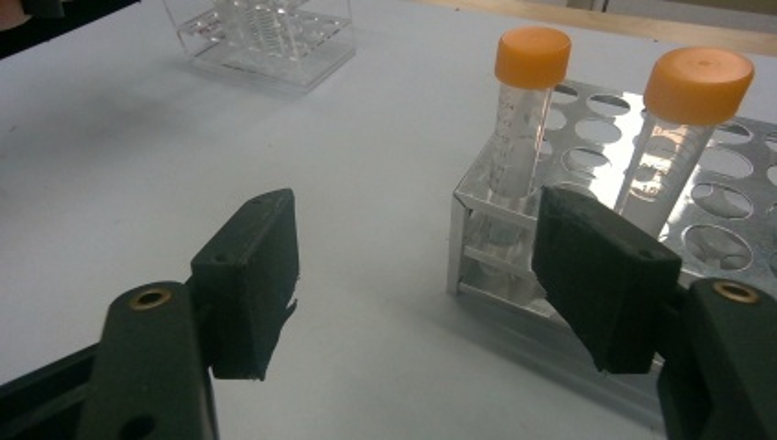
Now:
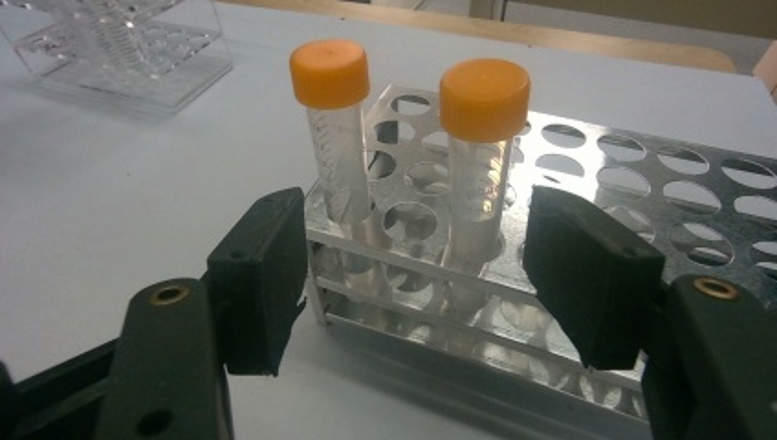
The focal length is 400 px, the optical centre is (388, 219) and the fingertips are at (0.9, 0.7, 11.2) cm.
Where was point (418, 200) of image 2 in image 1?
[579, 182]
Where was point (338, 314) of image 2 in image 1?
[471, 285]
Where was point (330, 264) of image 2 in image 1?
[479, 236]
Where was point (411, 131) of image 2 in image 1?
[562, 118]
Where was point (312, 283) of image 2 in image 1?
[458, 252]
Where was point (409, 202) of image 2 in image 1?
[571, 183]
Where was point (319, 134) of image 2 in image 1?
[506, 111]
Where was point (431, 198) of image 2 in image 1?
[588, 181]
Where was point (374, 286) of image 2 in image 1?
[520, 260]
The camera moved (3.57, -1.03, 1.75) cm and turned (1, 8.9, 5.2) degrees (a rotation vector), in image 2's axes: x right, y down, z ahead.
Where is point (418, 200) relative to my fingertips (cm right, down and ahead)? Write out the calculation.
Match in image 1: (579, 182)
Lens distortion: small
Corrected for the turn = (579, 182) rotated by (-1, -8.9, -5.2) degrees = (504, 178)
Parallax in x = 504 - 418 = 86 px
Pixels from centre = 504 - 388 = 116 px
Depth = (focal length × move right - pixels from centre × move ahead) / parallax = (400 × 3.57 - 116 × 1.75) / 86 = (1428 - 203) / 86 = 1225 / 86 = 14.2 cm
Right of the camera = (x - centre x) × depth / focal length = (418 - 388) × 14.2 / 400 = 1.1 cm
Down from the camera = (y - centre y) × depth / focal length = (200 - 219) × 14.2 / 400 = -0.7 cm
Offset = (right, down, depth) - fingertips = (1.1, -0.7, 14.2) - (0.9, 0.7, 11.2) = (0.2, -1.4, 3.0) cm
Between the fingers? no
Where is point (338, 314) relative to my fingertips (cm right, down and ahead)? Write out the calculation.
Match in image 1: (471, 285)
Lens distortion: small
Corrected for the turn = (471, 285) rotated by (-1, -8.9, -5.2) degrees = (414, 286)
Parallax in x = 414 - 338 = 76 px
Pixels from centre = 414 - 388 = 26 px
Depth = (focal length × move right - pixels from centre × move ahead) / parallax = (400 × 3.57 - 26 × 1.75) / 76 = (1428 - 45.5) / 76 = 1382.5 / 76 = 18.2 cm
Right of the camera = (x - centre x) × depth / focal length = (338 - 388) × 18.2 / 400 = -2.3 cm
Down from the camera = (y - centre y) × depth / focal length = (314 - 219) × 18.2 / 400 = 4.3 cm
Offset = (right, down, depth) - fingertips = (-2.3, 4.3, 18.2) - (0.9, 0.7, 11.2) = (-3.2, 3.6, 7.0) cm
Between the fingers? no
